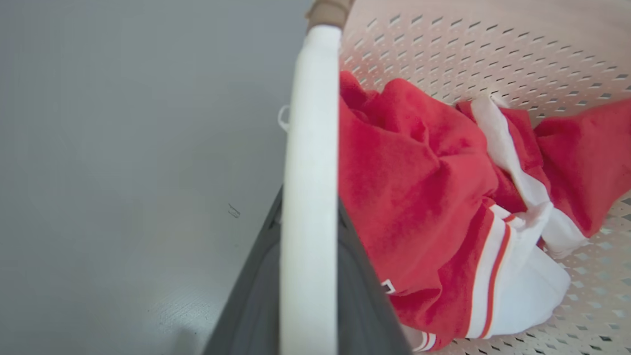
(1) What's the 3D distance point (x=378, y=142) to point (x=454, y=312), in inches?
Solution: approximately 4.7 in
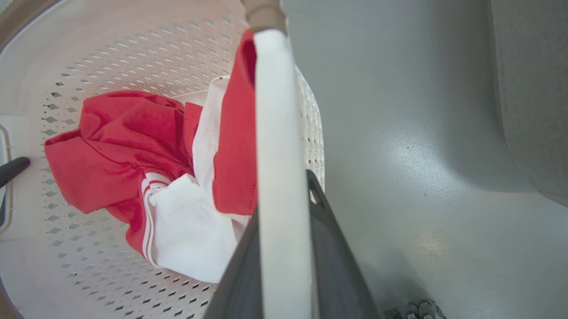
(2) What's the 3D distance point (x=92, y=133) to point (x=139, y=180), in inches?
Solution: approximately 2.6 in
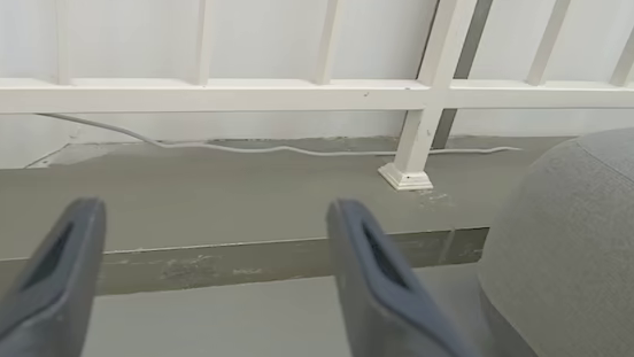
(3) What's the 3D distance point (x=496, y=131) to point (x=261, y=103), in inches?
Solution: approximately 25.9 in
